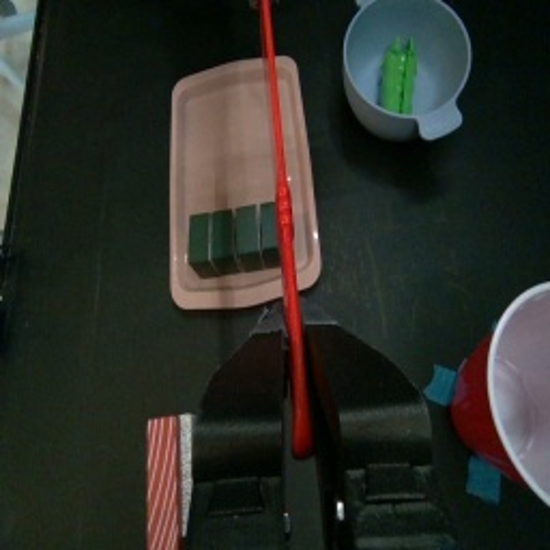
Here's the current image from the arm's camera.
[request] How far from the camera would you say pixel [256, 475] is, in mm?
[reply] 72
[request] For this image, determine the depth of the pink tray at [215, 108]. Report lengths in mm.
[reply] 394
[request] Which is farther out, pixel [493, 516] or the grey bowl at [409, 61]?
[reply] grey bowl at [409, 61]
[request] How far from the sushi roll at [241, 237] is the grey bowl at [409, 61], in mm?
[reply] 231
